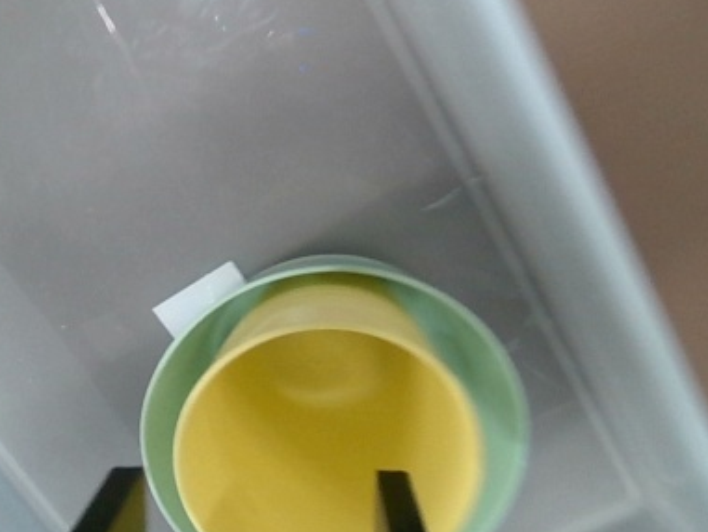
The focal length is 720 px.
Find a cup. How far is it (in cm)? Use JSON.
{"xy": [318, 413], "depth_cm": 25.7}
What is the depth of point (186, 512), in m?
0.20
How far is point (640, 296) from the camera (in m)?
0.26
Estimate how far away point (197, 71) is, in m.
0.23
